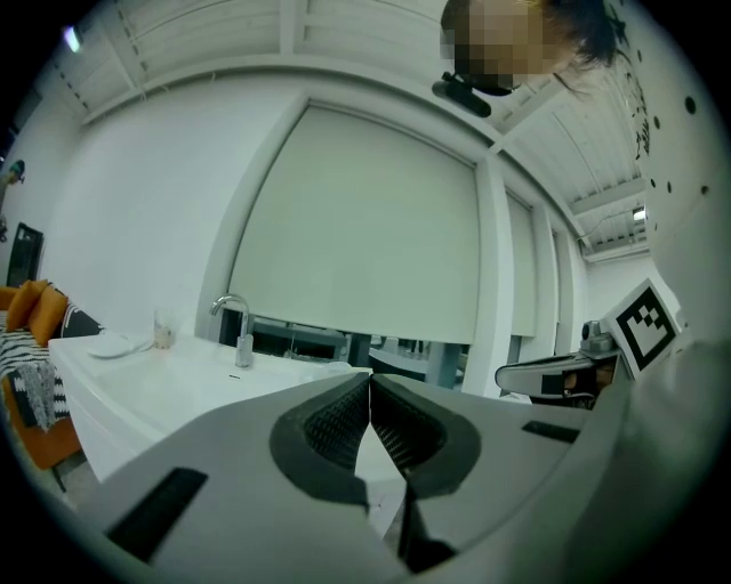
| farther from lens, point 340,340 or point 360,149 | point 340,340 |
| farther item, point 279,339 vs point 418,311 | point 279,339 |
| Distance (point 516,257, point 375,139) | 159.1 centimetres |
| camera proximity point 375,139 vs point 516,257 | point 375,139 |
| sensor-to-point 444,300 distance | 103.1 centimetres |
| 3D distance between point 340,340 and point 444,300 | 85.5 centimetres |
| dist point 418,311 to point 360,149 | 112.9 centimetres |
